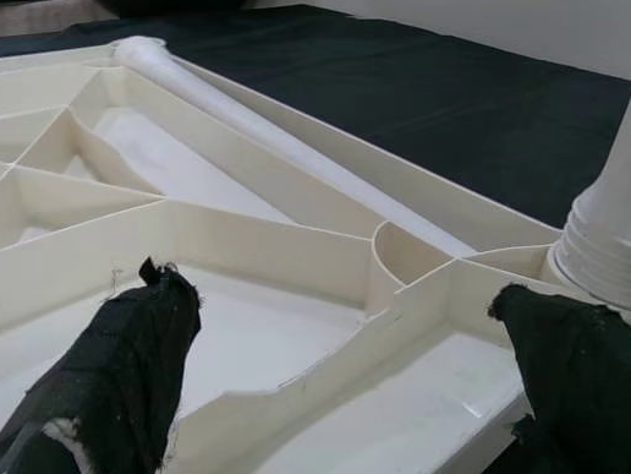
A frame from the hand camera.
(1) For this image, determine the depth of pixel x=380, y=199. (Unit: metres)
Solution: 0.253
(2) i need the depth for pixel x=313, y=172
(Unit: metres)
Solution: 0.273
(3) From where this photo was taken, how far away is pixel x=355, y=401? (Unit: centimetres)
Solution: 16.7
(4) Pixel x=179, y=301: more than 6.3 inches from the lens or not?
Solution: No.
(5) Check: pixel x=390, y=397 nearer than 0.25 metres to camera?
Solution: Yes.
